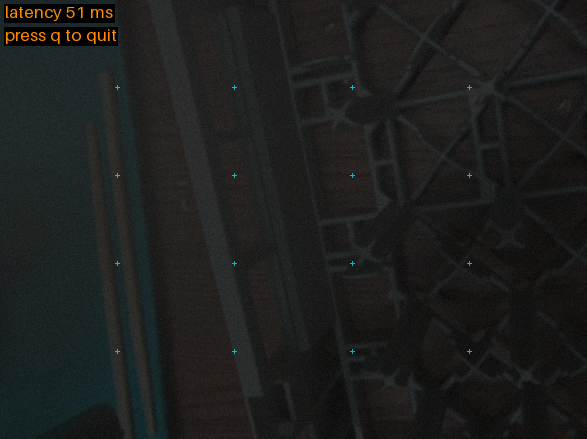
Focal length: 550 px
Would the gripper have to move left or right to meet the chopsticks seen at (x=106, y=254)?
Left, that's it.
